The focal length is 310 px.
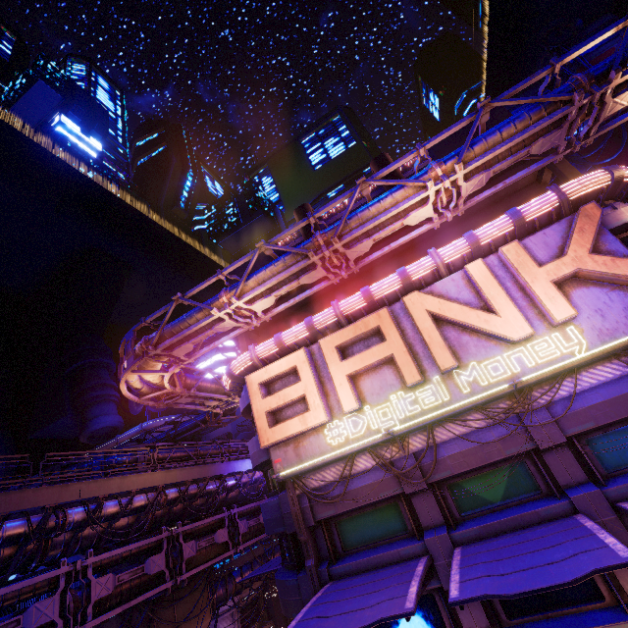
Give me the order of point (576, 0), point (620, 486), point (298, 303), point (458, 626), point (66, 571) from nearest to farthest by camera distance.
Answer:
point (620, 486)
point (458, 626)
point (66, 571)
point (298, 303)
point (576, 0)

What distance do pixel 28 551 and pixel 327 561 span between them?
11.8 meters

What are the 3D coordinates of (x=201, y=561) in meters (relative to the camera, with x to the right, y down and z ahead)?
(-6.78, 14.94, 18.94)

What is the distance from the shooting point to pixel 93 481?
44.3 ft

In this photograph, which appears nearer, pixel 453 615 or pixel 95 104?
pixel 453 615

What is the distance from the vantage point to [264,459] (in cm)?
1527

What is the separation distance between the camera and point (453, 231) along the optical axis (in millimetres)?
18203

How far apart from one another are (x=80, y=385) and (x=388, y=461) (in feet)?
183

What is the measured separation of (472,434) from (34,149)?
73956mm

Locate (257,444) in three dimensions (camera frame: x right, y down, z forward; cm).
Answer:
(-284, 654, 1580)

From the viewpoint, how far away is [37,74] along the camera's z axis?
67500mm

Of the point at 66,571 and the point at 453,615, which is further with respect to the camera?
the point at 66,571

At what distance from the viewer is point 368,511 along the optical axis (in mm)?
13203

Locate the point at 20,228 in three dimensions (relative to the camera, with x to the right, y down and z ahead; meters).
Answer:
(-49.78, -14.54, 53.19)

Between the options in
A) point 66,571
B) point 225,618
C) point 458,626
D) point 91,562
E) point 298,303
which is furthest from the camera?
point 225,618

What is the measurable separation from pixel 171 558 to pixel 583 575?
1871 cm

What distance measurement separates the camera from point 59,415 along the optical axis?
4912 cm

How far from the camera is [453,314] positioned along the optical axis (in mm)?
11898

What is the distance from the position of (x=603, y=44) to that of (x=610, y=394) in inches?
2343

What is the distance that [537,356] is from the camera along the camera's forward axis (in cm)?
1091

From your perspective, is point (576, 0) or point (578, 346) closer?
point (578, 346)

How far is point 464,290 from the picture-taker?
12.6 metres

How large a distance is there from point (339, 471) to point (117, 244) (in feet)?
220
